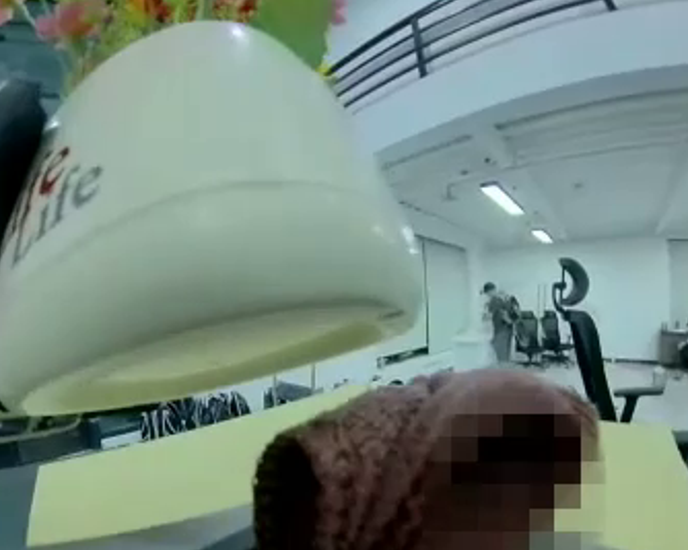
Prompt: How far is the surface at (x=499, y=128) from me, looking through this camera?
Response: 264.2 cm

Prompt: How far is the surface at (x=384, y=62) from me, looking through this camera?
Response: 283.9 cm

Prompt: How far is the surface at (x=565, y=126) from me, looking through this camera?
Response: 242.7 cm

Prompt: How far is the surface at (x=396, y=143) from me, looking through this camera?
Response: 259.9 cm

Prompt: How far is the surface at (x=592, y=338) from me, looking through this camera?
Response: 78.8 cm

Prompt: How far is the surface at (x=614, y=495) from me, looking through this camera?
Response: 30.5 cm

